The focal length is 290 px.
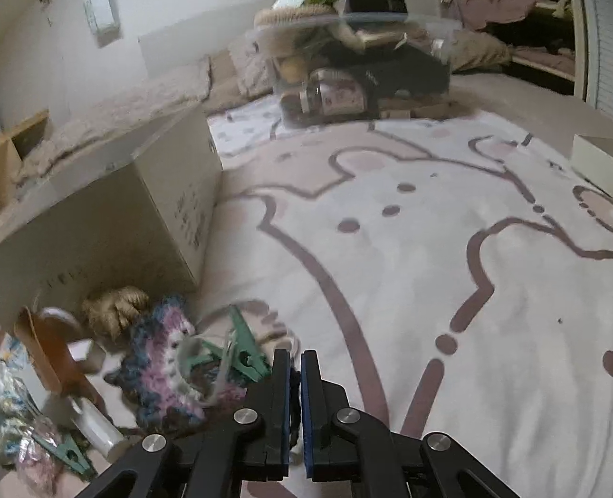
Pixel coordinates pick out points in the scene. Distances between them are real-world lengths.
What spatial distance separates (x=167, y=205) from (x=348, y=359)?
161 mm

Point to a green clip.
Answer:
[246,347]

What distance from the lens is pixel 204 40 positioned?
0.957 m

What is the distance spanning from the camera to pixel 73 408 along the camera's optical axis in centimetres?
11.7

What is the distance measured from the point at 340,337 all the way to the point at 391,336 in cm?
3.0

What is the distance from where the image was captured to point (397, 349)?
0.488 feet

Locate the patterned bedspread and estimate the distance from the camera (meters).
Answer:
[460,243], 0.207 meters

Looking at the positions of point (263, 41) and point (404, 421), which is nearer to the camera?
point (404, 421)

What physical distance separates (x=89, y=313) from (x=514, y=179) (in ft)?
1.435

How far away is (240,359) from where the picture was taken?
5.95 inches

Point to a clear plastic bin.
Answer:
(355,71)

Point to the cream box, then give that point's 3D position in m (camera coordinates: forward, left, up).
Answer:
(103, 228), at (0.173, 0.144, 0.019)

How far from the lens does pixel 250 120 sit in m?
0.611

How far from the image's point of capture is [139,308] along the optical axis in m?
0.168

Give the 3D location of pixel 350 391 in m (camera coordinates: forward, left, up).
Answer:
(0.135, -0.023, -0.071)

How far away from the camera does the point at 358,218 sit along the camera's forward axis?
258mm

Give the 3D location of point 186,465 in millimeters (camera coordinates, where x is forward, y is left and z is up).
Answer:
(55, 30, -54)

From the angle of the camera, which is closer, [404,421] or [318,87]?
[404,421]

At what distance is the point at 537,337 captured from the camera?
0.416ft

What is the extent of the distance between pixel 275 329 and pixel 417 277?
100 mm

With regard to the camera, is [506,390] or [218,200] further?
[218,200]
